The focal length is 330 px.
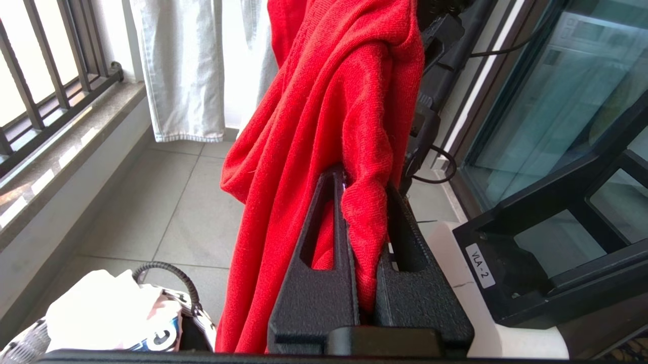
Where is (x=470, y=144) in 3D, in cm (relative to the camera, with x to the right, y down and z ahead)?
(70.4, -19.3, 157.2)

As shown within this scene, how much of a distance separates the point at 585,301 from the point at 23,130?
1.23 m

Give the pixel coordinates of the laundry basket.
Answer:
(187, 299)

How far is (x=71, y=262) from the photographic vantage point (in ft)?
3.30

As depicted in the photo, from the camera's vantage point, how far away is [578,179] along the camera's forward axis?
256mm

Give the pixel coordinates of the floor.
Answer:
(167, 212)

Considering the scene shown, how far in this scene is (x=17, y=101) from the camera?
874 mm

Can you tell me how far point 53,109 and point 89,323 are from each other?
76.2cm

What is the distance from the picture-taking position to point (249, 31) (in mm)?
752

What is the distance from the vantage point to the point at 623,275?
0.20 metres

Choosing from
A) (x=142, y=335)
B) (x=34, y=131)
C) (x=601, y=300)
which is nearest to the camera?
(x=601, y=300)

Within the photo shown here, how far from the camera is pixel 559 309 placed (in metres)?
0.22

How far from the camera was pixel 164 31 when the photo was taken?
0.75 metres

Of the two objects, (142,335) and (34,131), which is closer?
(142,335)

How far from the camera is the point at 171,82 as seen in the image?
0.81 m

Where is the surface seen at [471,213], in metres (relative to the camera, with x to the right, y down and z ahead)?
(0.627, 0.117, 1.385)

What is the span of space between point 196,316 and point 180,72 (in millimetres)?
559

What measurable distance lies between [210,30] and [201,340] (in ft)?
2.10

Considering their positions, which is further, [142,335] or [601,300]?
[142,335]
